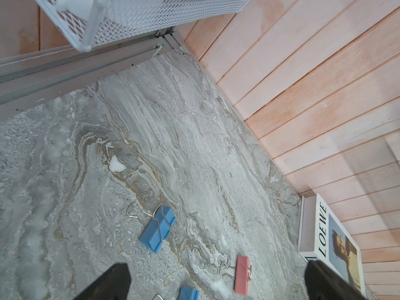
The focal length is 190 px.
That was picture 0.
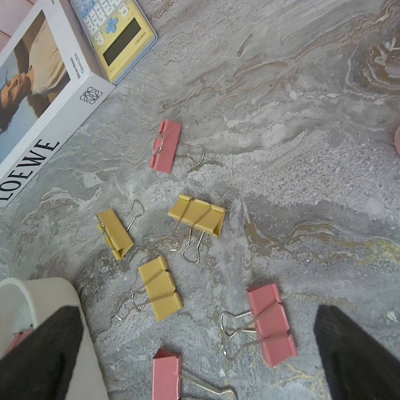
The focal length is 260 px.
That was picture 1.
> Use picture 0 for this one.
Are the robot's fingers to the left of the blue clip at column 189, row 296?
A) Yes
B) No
B)
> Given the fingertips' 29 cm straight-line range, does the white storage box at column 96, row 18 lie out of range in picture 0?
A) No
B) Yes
A)
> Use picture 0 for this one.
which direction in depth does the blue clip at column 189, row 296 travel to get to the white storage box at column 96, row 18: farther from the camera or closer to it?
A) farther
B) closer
B)
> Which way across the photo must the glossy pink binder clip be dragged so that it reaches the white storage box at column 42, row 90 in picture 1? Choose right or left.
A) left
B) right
A)
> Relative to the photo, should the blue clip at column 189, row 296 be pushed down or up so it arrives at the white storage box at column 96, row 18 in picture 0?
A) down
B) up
B)
